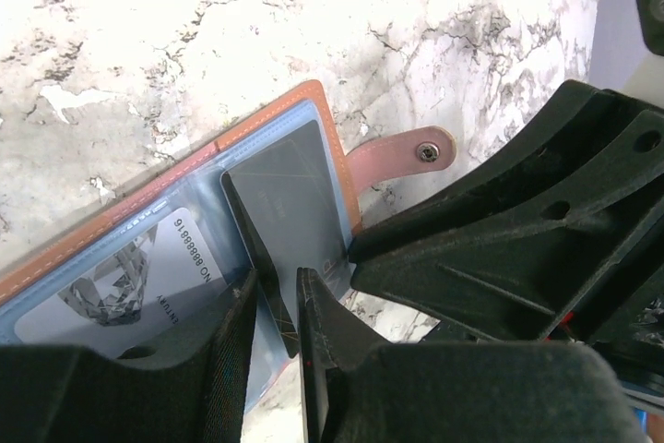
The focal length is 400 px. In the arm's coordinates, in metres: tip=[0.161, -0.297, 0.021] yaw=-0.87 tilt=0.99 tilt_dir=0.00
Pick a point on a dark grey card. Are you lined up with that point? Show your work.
Dark grey card: at (289, 198)
Where the gripper would land, going straight down: (262, 271)
Offset right in the picture: about 0.015 m
Offset up in the picture: about 0.027 m
Picture right, in the arm's axes = (cos(yaw), sin(yaw)) = (cos(-0.87), sin(-0.87)) = (0.645, -0.764)
Picture up, in the arm's axes = (-sin(yaw), cos(yaw)) = (0.764, 0.645)
Move = offset right * picture right + offset up * picture up = 0.015 * (0.645, -0.764) + 0.027 * (0.764, 0.645) = (0.030, 0.006) m
New position = tip + move = (0.161, -0.297) + (0.030, 0.006) = (0.191, -0.291) m
Length of the move = sqrt(0.030^2 + 0.006^2) = 0.031 m
Lined up (within 0.02 m)? 0.031 >= 0.02, so no
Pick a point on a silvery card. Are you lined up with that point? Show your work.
Silvery card: at (123, 291)
Where the gripper would land, going straight down: (262, 271)
Offset right in the picture: about -0.052 m
Offset up in the picture: about 0.003 m
Picture right, in the arm's axes = (cos(yaw), sin(yaw)) = (cos(-0.87), sin(-0.87)) = (0.645, -0.764)
Picture up, in the arm's axes = (-sin(yaw), cos(yaw)) = (0.764, 0.645)
Move = offset right * picture right + offset up * picture up = -0.052 * (0.645, -0.764) + 0.003 * (0.764, 0.645) = (-0.031, 0.042) m
New position = tip + move = (0.161, -0.297) + (-0.031, 0.042) = (0.130, -0.255) m
Length of the move = sqrt((-0.031)^2 + 0.042^2) = 0.052 m
Lined up (within 0.02 m)? 0.052 >= 0.02, so no
